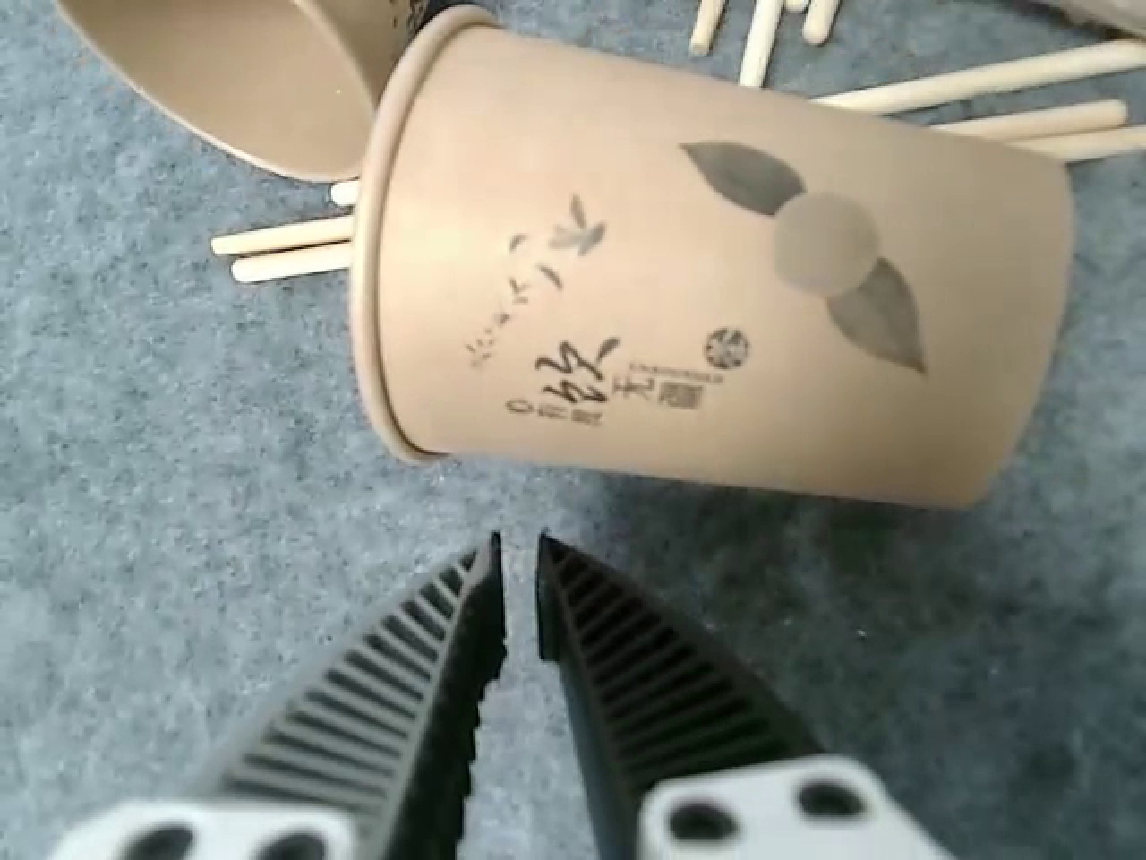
true width of the paper cup ... 0.05 m
the paper cup actual length ... 0.08 m
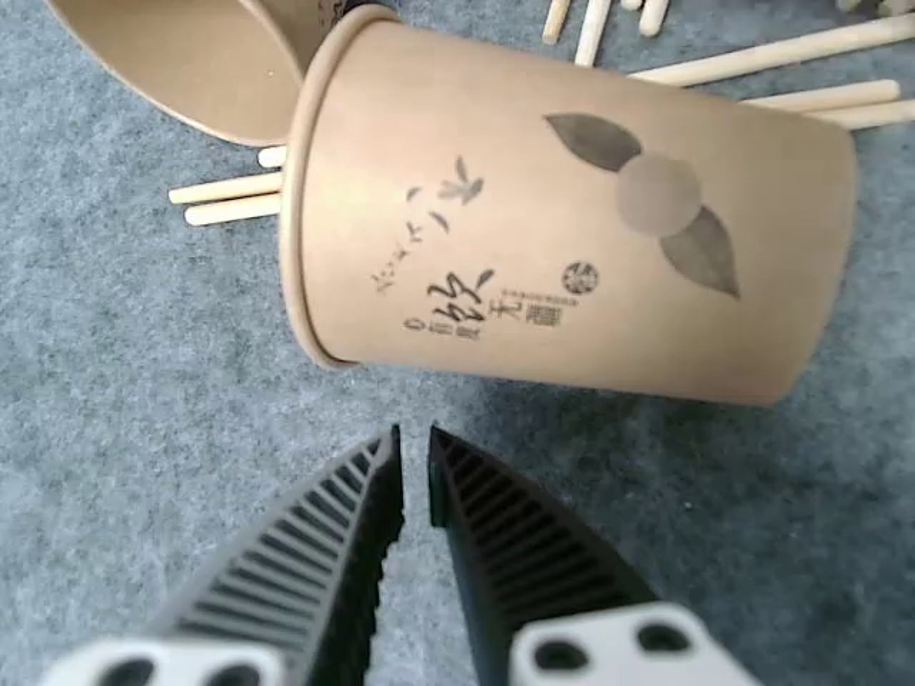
true width of the tan printed cup ... 0.05 m
the tan printed cup actual length ... 0.08 m
